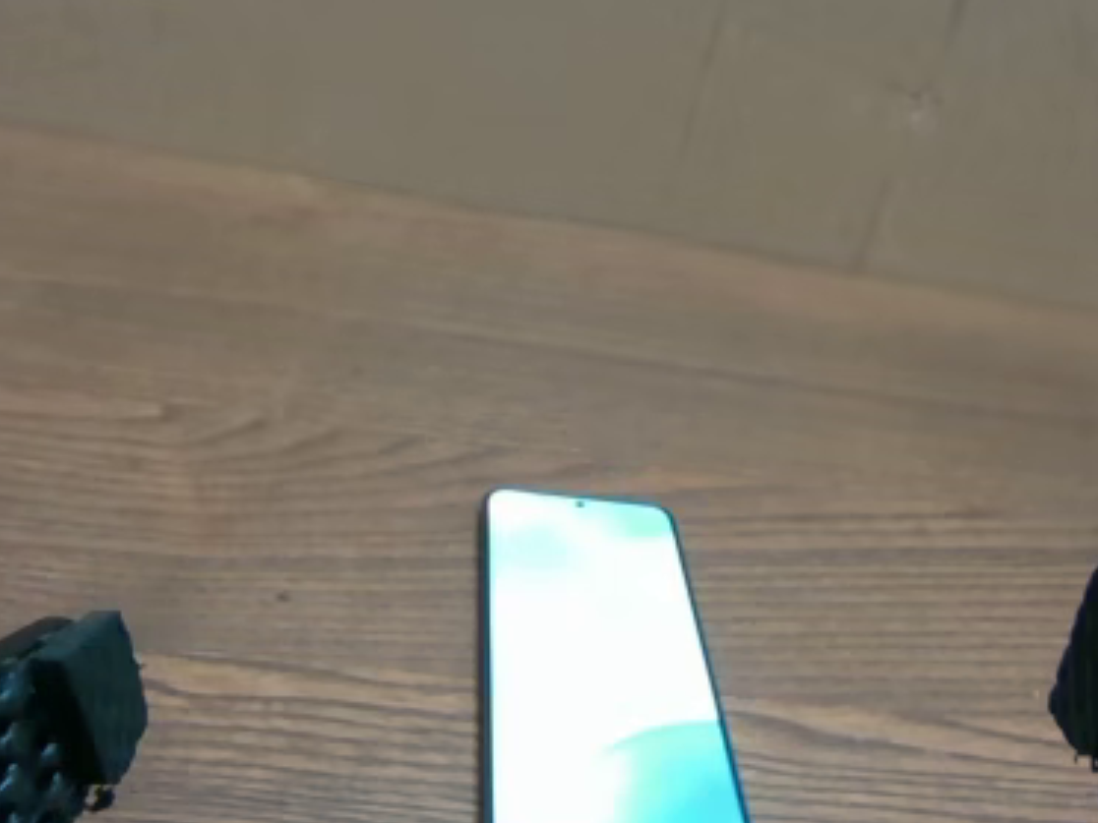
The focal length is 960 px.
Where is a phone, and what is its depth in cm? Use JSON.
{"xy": [609, 771], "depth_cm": 27.3}
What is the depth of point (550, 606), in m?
0.324
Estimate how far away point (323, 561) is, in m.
0.326
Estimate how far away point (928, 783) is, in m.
0.303
